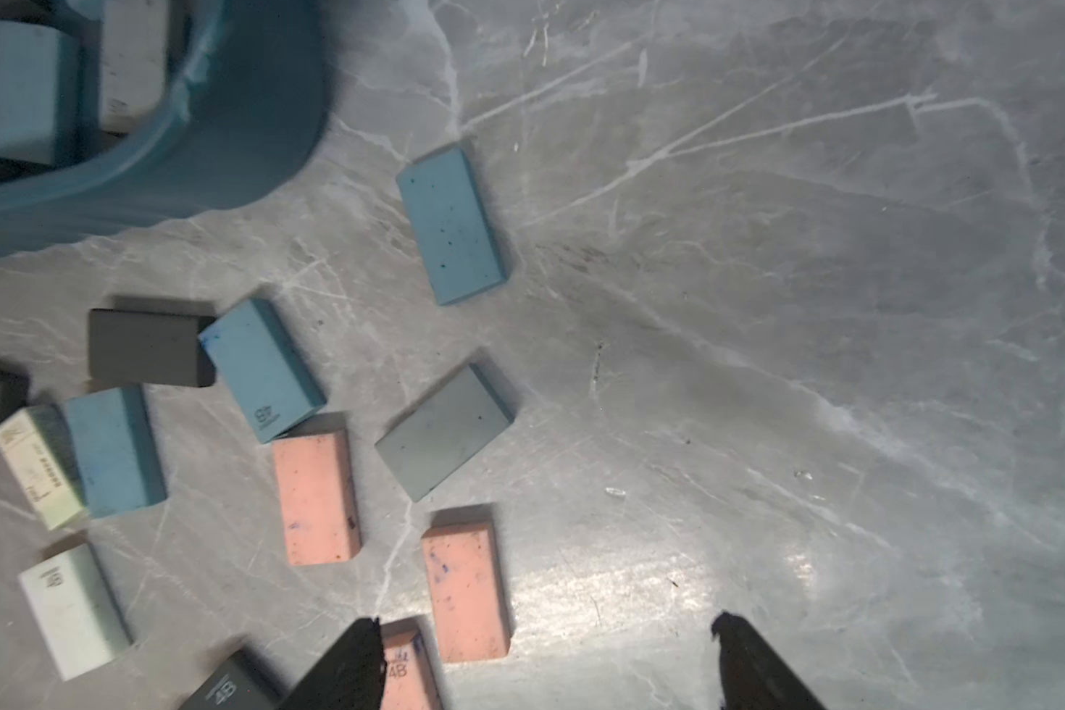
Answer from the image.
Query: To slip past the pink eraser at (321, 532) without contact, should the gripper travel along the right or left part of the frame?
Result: right
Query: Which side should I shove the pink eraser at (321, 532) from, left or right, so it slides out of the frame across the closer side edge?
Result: right
